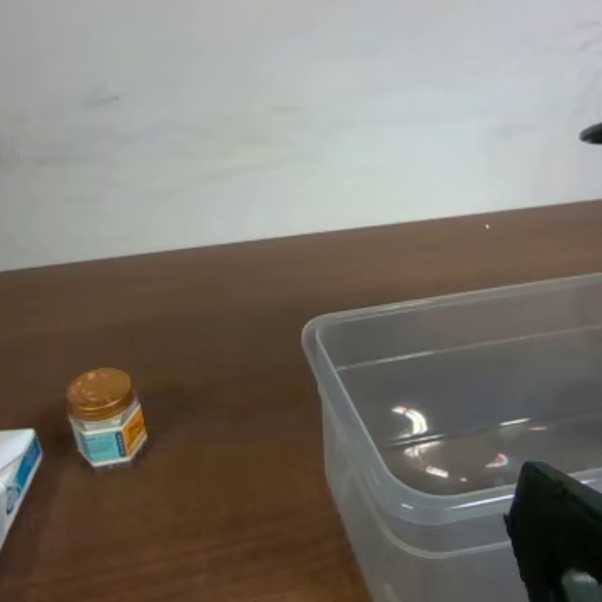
Quick check: width of the jar? 4.0 centimeters.
Figure out the length of the jar. 6.0 centimeters.
How far is the box seen at (480, 382) from the jar seen at (106, 415)? 22.2 centimeters.
